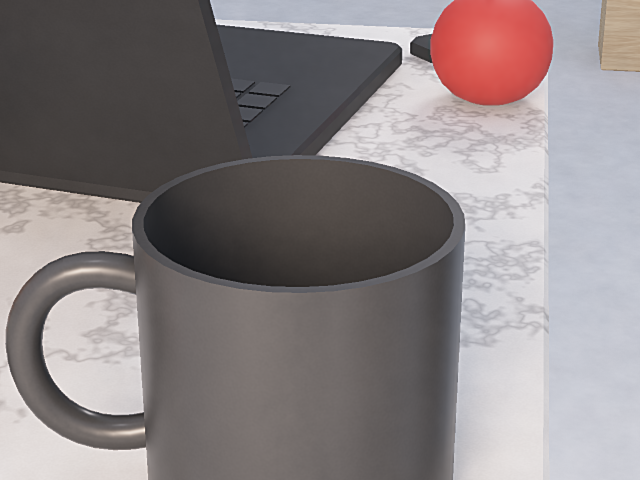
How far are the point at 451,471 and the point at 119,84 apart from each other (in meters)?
0.223

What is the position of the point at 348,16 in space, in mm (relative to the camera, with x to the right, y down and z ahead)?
(73, -572, 3500)

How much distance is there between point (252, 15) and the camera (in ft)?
11.512

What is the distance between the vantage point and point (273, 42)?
754 mm

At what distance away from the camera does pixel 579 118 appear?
9.241ft

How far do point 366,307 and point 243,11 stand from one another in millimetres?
3280

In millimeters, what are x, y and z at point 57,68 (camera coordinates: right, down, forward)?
(-102, -67, 532)

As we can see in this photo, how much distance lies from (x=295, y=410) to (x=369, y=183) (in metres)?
0.086

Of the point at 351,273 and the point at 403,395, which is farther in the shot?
the point at 351,273

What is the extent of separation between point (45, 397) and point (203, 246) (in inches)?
2.45

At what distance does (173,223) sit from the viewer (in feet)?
1.257

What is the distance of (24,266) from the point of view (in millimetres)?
529

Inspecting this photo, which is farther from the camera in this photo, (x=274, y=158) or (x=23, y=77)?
(x=23, y=77)

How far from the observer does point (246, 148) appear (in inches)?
21.41

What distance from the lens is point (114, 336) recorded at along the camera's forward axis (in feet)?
1.572

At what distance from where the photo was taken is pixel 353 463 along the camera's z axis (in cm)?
34.4

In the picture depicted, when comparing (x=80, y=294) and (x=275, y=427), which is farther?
(x=80, y=294)
